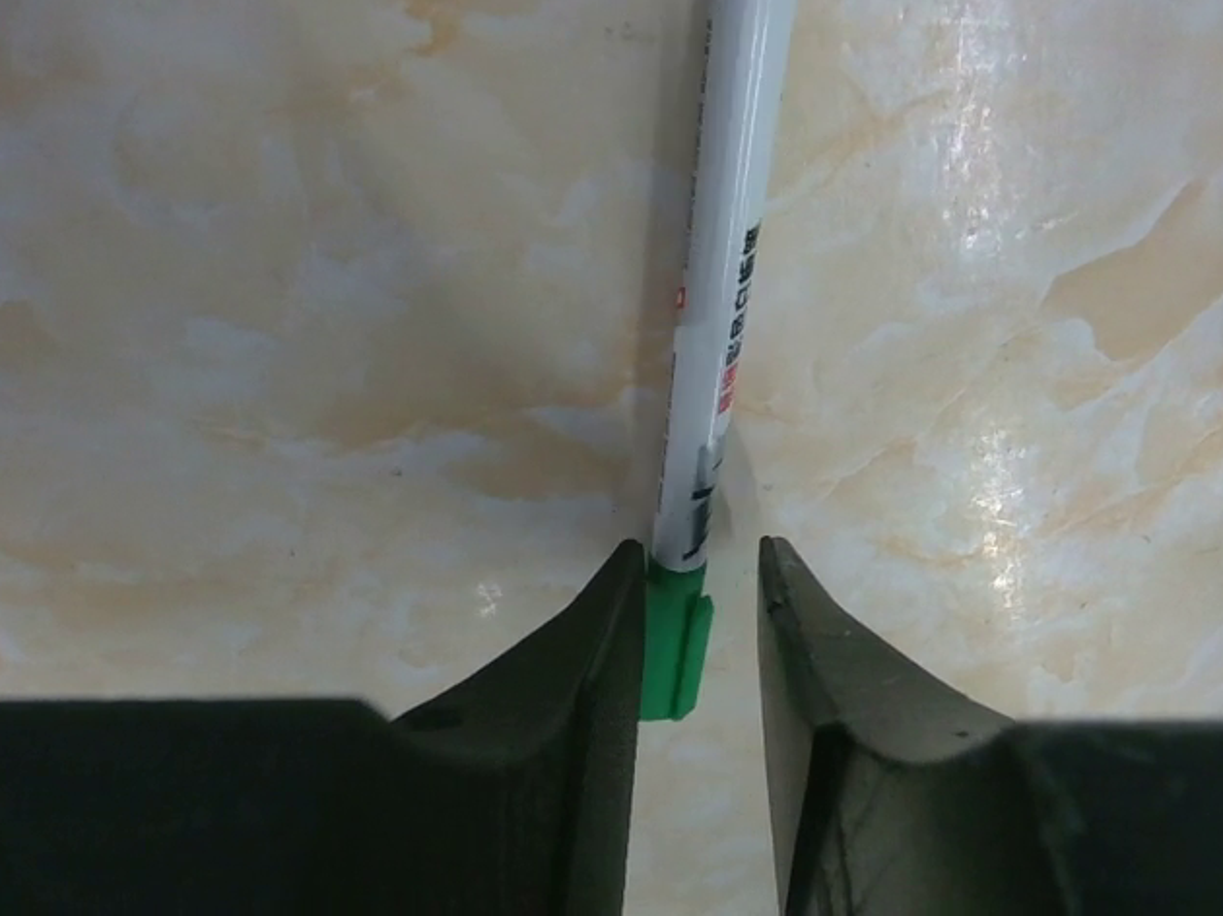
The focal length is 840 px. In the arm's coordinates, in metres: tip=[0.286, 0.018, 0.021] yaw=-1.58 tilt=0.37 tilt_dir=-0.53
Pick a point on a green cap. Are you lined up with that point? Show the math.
Green cap: at (680, 610)
Going straight down, the gripper lands at: (698, 546)
Offset right in the image ≈ -0.004 m
Offset up in the image ≈ -0.013 m
Image right, in the arm's axes = (cos(yaw), sin(yaw)) = (cos(-1.58), sin(-1.58)) = (-0.009, -1.000)
Image up, in the arm's axes = (-sin(yaw), cos(yaw)) = (1.000, -0.009)
Move = offset right × image right + offset up × image up = -0.004 × (-0.009, -1.000) + (-0.013) × (1.000, -0.009) = (-0.013, 0.004) m
Goal = tip + move = (0.286, 0.018) + (-0.013, 0.004) = (0.273, 0.022) m
Length of the move = √((-0.013)² + 0.004²) = 0.014 m
Lined up (within 0.02 m)? 0.014 < 0.02, so yes
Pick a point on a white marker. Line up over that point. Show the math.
White marker: at (709, 363)
Going straight down, the gripper lands at: (698, 546)
Offset right in the image ≈ 0.002 m
Offset up in the image ≈ 0.037 m
Image right, in the arm's axes = (cos(yaw), sin(yaw)) = (cos(-1.58), sin(-1.58)) = (-0.009, -1.000)
Image up, in the arm's axes = (-sin(yaw), cos(yaw)) = (1.000, -0.009)
Move = offset right × image right + offset up × image up = 0.002 × (-0.009, -1.000) + 0.037 × (1.000, -0.009) = (0.037, -0.002) m
Goal = tip + move = (0.286, 0.018) + (0.037, -0.002) = (0.323, 0.016) m
Length of the move = √(0.037² + (-0.002)²) = 0.037 m
Already lined up (within 0.02 m)? 0.037 ≥ 0.02, so no
